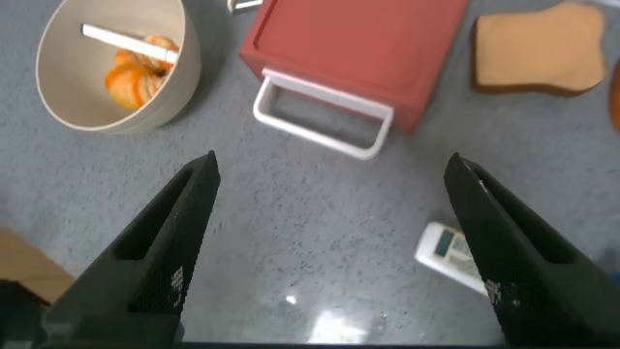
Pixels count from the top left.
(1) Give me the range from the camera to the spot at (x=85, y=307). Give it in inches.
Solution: 2.5 in
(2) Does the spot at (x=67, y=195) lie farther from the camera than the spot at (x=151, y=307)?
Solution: yep
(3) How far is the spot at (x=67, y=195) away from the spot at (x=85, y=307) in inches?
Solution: 19.1 in
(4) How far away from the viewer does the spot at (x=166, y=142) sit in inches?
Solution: 16.6 in
